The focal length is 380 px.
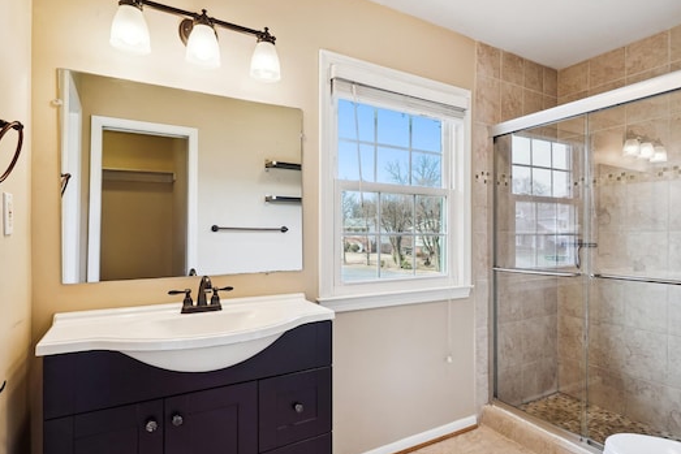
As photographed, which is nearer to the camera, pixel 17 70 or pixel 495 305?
pixel 17 70

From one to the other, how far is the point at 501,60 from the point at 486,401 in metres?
2.32

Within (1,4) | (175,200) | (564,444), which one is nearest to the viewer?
(1,4)

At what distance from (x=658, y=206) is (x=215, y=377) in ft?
8.34

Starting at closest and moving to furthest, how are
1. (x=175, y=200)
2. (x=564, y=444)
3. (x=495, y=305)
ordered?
(x=175, y=200), (x=564, y=444), (x=495, y=305)

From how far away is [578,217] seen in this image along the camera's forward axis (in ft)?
7.70

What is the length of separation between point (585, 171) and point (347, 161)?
151 centimetres

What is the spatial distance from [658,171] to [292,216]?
6.99ft

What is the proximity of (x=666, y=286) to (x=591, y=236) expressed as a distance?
0.51 metres

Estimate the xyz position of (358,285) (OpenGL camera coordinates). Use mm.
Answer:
(103, -320, -2071)

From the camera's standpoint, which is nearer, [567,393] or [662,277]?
[662,277]

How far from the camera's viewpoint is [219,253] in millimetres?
1696

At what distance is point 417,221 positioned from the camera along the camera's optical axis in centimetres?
231

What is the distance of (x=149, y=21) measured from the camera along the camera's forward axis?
1.61 meters

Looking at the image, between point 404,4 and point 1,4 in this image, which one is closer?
point 1,4

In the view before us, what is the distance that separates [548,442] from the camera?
6.69 feet

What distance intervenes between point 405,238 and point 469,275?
519 millimetres

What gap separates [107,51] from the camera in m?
1.54

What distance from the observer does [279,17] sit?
187 centimetres

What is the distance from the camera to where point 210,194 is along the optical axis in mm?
1697

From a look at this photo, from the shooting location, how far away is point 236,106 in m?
1.75

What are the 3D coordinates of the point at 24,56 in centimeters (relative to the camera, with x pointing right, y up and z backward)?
(-105, 56, -135)

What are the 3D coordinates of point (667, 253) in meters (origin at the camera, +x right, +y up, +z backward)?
(1.89, -0.15, -2.12)
